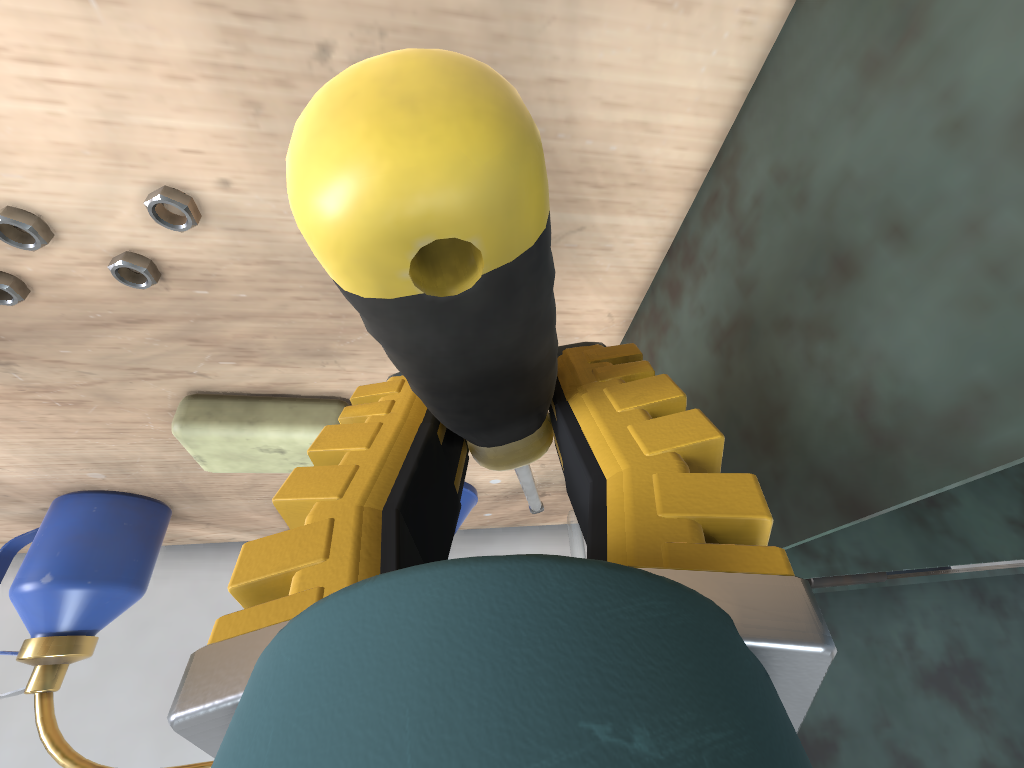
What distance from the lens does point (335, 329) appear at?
21.1cm

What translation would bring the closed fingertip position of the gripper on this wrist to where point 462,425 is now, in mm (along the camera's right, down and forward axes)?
(-8, -3, -27)

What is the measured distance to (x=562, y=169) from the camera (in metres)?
0.153

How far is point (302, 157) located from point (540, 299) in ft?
0.113

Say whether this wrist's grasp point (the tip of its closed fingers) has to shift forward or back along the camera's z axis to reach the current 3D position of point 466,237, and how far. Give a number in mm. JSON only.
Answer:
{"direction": "back", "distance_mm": 69}

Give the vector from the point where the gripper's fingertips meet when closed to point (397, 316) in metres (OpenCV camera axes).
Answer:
(-0.013, -0.020, -0.060)

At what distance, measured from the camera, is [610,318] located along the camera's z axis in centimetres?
22.3

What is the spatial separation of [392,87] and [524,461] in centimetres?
9.6

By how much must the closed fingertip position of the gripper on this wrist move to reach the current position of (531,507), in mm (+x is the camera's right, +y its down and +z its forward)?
(12, 49, 95)

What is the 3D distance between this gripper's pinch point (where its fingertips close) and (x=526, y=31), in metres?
0.108

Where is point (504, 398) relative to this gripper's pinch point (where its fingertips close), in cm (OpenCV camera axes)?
(0.1, -0.9, -3.5)

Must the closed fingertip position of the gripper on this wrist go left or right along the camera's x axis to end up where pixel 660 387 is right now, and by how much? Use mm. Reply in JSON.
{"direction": "right", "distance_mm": 33}

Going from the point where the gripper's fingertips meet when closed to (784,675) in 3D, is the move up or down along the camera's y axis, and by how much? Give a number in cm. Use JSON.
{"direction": "down", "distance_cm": 2.2}

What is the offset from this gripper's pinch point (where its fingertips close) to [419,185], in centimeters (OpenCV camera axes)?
(-0.7, -3.2, -7.4)

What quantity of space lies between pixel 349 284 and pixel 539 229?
0.025 m

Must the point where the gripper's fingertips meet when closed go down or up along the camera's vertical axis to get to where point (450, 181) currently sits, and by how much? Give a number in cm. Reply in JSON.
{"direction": "up", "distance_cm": 3.2}

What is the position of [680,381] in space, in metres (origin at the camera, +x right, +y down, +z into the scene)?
(0.069, -0.001, 0.179)

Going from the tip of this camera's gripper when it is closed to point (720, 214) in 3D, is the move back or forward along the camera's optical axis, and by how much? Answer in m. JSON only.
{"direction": "forward", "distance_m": 0.033}

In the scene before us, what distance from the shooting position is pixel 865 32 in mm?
98

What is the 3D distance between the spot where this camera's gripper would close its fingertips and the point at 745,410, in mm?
80
